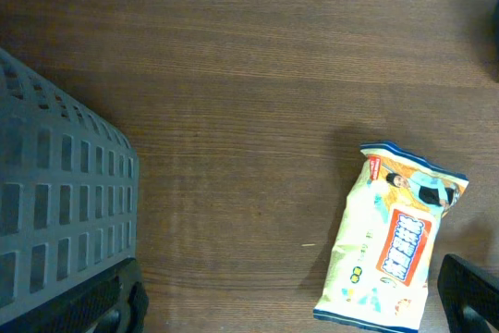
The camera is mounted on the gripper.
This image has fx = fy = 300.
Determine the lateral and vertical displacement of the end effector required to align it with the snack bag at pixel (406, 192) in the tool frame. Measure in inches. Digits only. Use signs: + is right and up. 5, -4
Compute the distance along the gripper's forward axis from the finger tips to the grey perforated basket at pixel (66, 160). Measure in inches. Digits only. 4
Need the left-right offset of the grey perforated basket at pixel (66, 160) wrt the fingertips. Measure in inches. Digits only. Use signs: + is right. -6
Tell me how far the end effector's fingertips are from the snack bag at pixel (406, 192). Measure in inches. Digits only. 11
